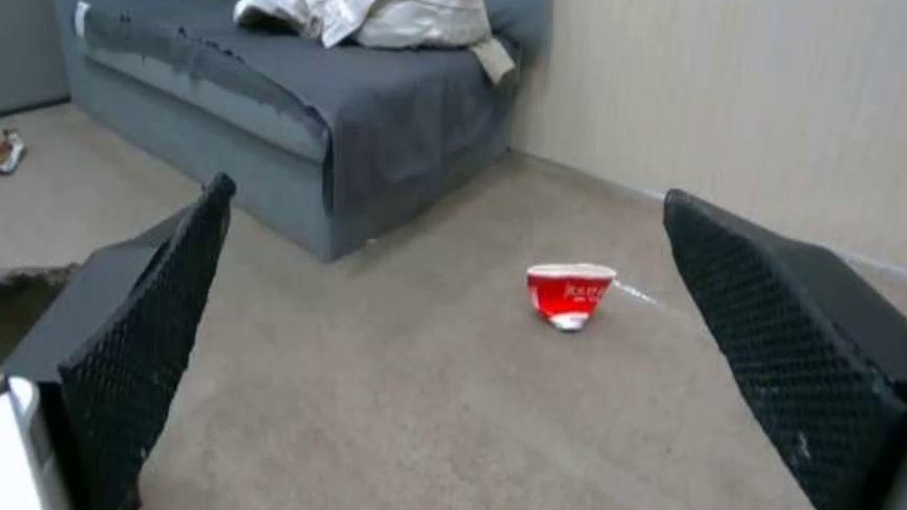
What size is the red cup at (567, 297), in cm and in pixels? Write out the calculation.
Physical size ≈ 12.9 cm
Opposite edges: (530, 297), (603, 297)
Apparent size = 603 - 530 = 73 px
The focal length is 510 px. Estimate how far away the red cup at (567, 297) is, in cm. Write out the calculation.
Distance from the camera = focal length · physical size / apparent size = 510 · 12.9 / 73 = 90.1 cm
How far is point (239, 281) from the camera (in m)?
1.019
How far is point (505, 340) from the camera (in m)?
0.893
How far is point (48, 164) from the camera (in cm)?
145.5
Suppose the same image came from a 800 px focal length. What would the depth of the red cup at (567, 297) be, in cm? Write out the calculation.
Distance from the camera = focal length · physical size / apparent size = 800 · 12.9 / 73 = 141.4 cm
